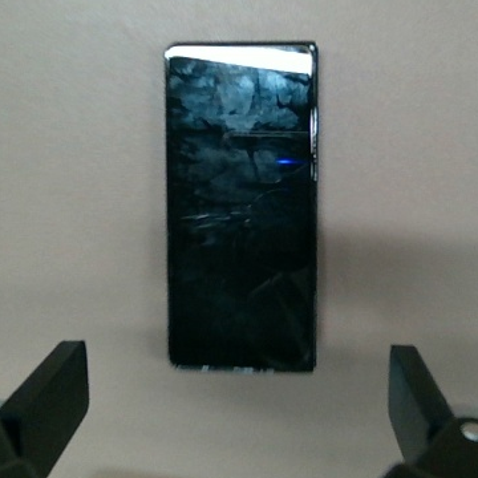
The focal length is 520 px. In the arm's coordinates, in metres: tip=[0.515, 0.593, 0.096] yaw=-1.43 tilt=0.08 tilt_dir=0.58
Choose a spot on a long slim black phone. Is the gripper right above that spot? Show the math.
Long slim black phone: at (242, 101)
Spot straight below the gripper: (259, 287)
Gap right in the image ~ -0.006 m
Gap up in the image ~ 0.089 m
Image right, in the arm's axes = (cos(yaw), sin(yaw)) = (cos(-1.43), sin(-1.43)) = (0.140, -0.990)
Image up, in the arm's axes = (-sin(yaw), cos(yaw)) = (0.990, 0.140)
Move = gap right * image right + gap up * image up = -0.006 * (0.140, -0.990) + 0.089 * (0.990, 0.140) = (0.087, 0.018) m
Target = tip + move = (0.515, 0.593) + (0.087, 0.018) = (0.602, 0.611) m
Distance to move = sqrt(0.087**2 + 0.018**2) = 0.089 m
Lined up (within 0.02 m)? 0.089 >= 0.02, so no
